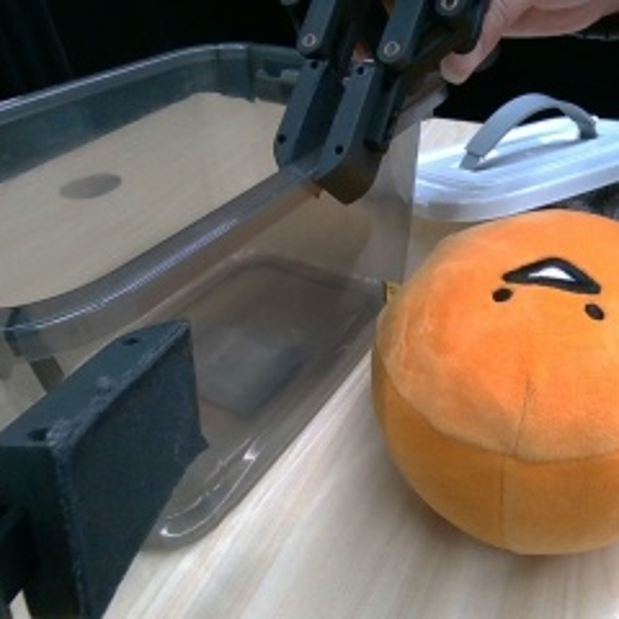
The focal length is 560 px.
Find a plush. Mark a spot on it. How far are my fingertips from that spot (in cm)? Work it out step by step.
Where the fingertips would meet: pixel (431, 347), depth ≈ 11.4 cm
Plush: pixel (540, 375), depth ≈ 15.1 cm
Forward = object depth - fingertip depth = 15.1 - 11.4 = 3.7 cm
Right of the fingertips ≈ 3.2 cm
Down from the fingertips ≈ 1.0 cm
Distance = √(forward² + right² + down²) = √(3.7² + 3.2² + 1.0²) = 5.0 cm
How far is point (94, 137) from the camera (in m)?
0.277
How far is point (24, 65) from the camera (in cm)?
202.0
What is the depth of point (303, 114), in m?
0.182
